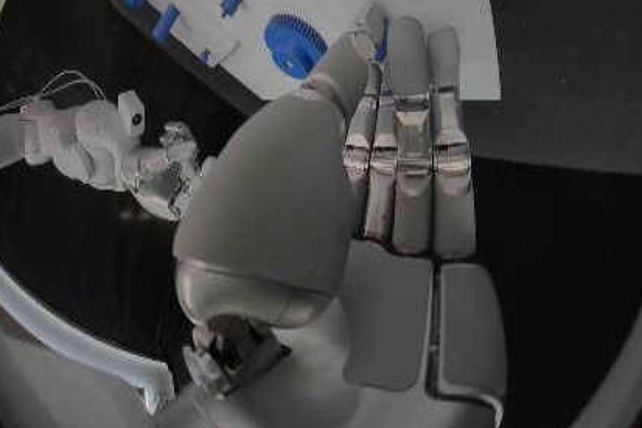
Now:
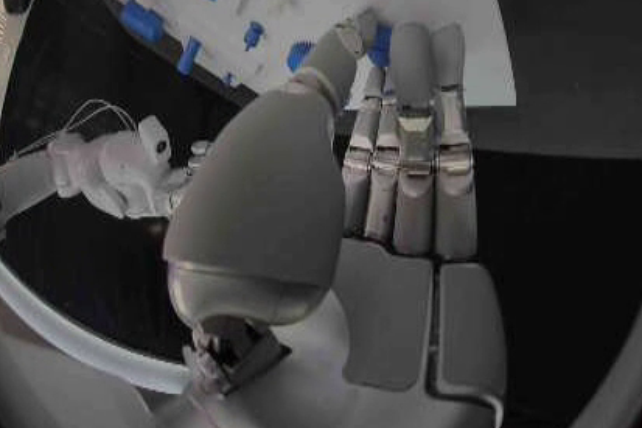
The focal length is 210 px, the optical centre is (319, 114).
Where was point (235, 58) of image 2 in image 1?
[211, 29]
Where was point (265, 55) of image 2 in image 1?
[242, 27]
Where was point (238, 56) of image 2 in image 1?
[215, 28]
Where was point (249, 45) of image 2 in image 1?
[225, 14]
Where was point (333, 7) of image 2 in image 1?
out of view
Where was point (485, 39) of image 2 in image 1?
[474, 22]
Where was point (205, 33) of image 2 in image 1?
out of view
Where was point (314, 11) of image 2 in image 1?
out of view
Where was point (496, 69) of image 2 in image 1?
[484, 59]
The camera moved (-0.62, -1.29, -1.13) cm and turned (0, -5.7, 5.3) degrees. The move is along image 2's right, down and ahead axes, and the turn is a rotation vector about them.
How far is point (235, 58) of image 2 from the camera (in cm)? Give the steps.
In image 1: (211, 29)
Lens distortion: too large to triangulate
Estimated depth ≈ 23.4 cm
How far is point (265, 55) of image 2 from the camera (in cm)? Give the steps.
In image 1: (242, 27)
Lens distortion: too large to triangulate
Estimated depth ≈ 21.8 cm
